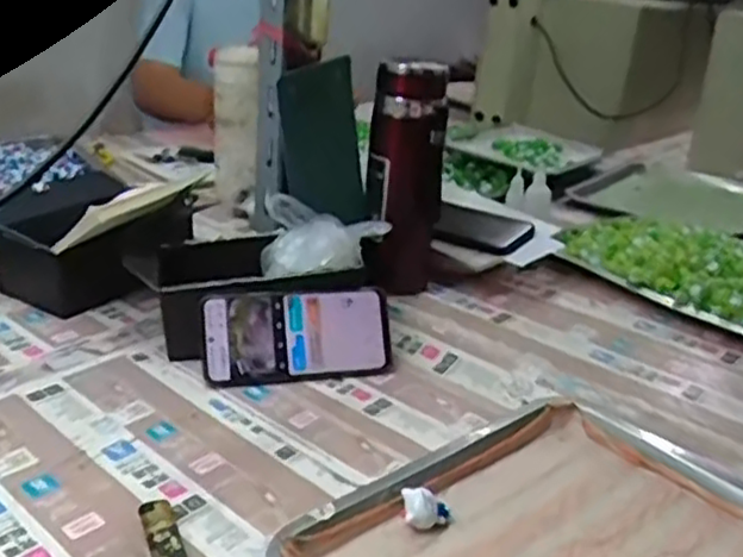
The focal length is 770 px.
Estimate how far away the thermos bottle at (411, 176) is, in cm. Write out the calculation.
Opposite edges: (414, 59), (395, 294)
Actual size across the line of sight: about 24.0 cm
Size in the image = sqrt((414 - 395)^2 + (294 - 59)^2) = 236 px
Distance from the camera = focal length * actual size / size in the image = 770 * 24.0 / 236 = 78.3 cm
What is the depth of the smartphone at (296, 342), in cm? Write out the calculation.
Opposite edges: (202, 341), (390, 331)
Actual size across the line of sight: about 16.9 cm
Size in the image = sqrt((390 - 202)^2 + (341 - 331)^2) = 188 px
Distance from the camera = focal length * actual size / size in the image = 770 * 16.9 / 188 = 69.2 cm
